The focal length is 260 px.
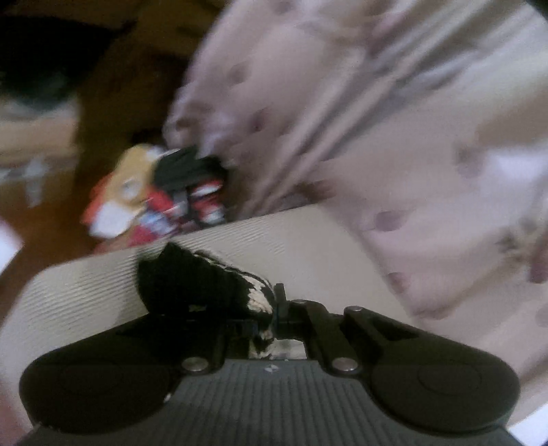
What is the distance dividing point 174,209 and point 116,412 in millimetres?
670

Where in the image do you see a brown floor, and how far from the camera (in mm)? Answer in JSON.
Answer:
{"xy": [113, 103], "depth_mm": 499}

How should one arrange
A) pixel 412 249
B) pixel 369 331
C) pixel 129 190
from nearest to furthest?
pixel 369 331, pixel 412 249, pixel 129 190

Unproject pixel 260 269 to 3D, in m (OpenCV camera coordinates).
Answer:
(-0.014, 0.043, 0.286)

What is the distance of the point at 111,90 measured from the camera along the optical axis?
1.536 feet

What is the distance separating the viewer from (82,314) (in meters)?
0.133

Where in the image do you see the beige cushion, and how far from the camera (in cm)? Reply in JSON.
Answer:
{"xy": [86, 292], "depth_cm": 14.5}

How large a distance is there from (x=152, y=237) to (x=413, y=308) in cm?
68.7

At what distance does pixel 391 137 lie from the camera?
435 millimetres

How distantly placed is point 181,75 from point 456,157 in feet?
2.257

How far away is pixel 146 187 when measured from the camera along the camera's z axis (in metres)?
0.615

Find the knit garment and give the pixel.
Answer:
[206, 285]

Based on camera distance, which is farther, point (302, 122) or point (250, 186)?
point (250, 186)

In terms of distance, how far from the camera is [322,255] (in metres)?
0.416

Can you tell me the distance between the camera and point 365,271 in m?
0.504

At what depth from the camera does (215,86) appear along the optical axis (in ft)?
2.014

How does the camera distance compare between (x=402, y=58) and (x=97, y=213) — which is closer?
(x=402, y=58)

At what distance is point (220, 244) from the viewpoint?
0.269 m

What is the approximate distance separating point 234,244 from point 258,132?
0.424 m

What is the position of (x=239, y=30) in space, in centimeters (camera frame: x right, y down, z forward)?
(-8.6, -51.9, 51.0)
